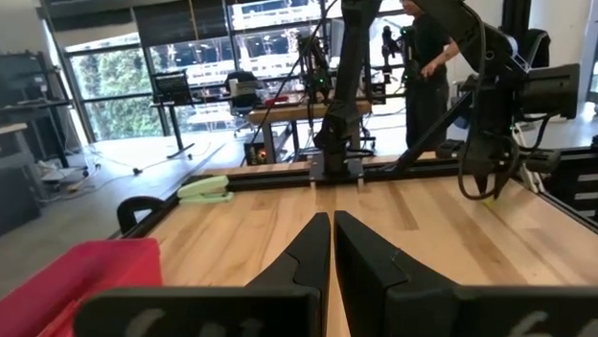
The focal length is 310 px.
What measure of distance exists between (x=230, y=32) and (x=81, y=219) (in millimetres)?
2817

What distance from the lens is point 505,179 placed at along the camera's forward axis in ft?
1.647

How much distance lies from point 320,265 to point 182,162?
13.451 ft

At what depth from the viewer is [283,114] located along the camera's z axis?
6.349 ft

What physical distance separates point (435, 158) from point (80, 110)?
17.186ft

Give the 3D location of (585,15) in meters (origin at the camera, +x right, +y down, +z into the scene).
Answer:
(3.027, -1.613, 3.263)

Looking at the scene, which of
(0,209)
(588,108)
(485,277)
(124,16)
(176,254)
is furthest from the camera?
(124,16)

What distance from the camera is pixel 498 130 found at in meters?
0.477

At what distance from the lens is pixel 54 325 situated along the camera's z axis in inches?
14.39

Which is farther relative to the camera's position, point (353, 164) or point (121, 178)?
point (121, 178)

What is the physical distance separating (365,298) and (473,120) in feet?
1.677

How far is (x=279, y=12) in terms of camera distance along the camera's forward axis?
3944mm

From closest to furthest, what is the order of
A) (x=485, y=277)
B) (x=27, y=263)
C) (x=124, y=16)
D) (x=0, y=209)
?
1. (x=485, y=277)
2. (x=27, y=263)
3. (x=0, y=209)
4. (x=124, y=16)

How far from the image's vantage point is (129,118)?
4.566 metres

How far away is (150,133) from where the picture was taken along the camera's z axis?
4610 millimetres

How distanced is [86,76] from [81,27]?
2.110 ft

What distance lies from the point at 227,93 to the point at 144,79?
136.4 cm

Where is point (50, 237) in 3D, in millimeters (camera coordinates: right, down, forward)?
(-1974, 547, 2440)

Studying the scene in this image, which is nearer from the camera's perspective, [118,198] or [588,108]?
[118,198]

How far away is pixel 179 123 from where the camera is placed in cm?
445.7

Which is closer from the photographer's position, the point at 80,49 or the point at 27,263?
the point at 27,263

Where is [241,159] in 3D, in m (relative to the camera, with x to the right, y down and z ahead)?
(-0.658, -0.100, 3.592)

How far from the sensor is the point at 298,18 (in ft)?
12.958
